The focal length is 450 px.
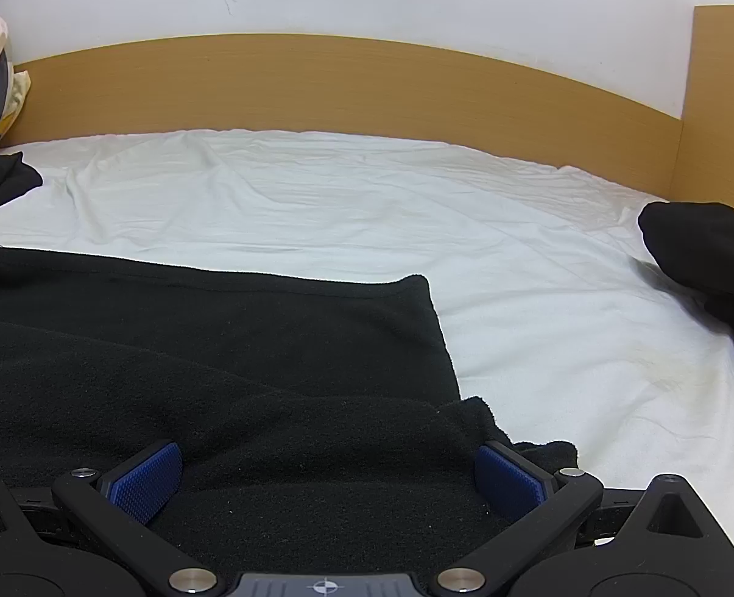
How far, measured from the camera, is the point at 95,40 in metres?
0.631

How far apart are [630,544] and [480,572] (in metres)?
0.026

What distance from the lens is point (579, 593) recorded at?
4.4 centimetres

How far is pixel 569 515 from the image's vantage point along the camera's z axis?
0.069m

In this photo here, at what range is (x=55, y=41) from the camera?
603mm

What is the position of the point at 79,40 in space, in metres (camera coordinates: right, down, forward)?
(-0.540, -0.526, 0.620)

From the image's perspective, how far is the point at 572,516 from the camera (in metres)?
0.069

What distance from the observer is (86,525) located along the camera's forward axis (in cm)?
5.7

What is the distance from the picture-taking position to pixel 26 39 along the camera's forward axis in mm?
576

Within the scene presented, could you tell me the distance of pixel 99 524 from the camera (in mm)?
58

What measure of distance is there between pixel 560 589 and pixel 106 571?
0.063 meters

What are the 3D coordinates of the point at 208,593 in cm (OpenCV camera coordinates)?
(-2.1, 3.9, 4.6)

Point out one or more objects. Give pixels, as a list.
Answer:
- wooden headboard [334,85]
- white bedsheet [456,219]
